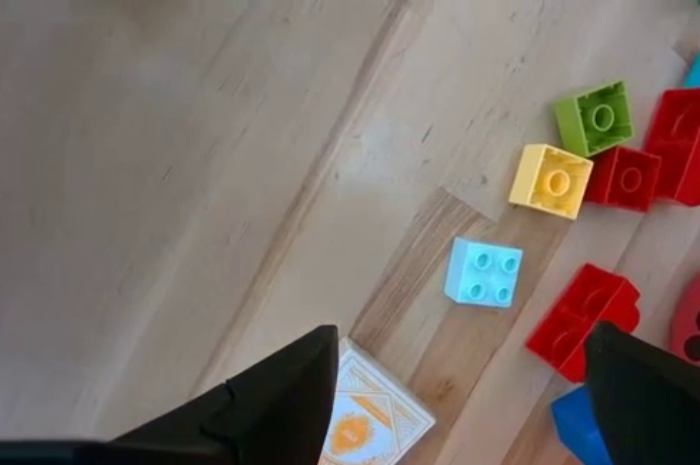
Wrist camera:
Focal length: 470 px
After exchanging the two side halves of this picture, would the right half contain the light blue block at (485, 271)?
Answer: No.
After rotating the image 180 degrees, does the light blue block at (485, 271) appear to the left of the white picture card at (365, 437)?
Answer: Yes.
